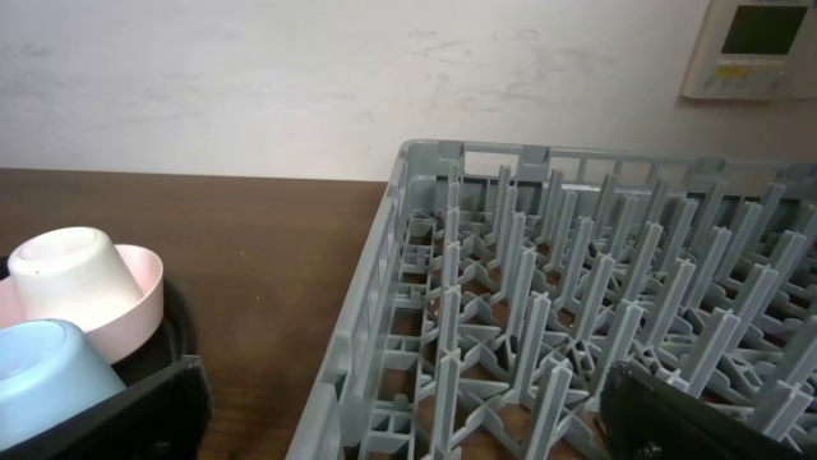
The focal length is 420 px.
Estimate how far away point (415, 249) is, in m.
0.43
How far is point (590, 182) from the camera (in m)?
0.48
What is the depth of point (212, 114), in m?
0.59
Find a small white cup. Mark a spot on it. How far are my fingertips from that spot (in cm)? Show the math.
Where the fingertips would meet: at (403, 380), depth: about 9.5 cm
Small white cup: at (74, 281), depth: about 27.7 cm
Forward = object depth - fingertip depth = 27.7 - 9.5 = 18.2 cm
Right of the fingertips: about -22.3 cm
Down from the fingertips: about 0.1 cm
Straight-line distance = sqrt(forward^2 + right^2 + down^2) = sqrt(18.2^2 + (-22.3)^2 + 0.1^2) = 28.8 cm
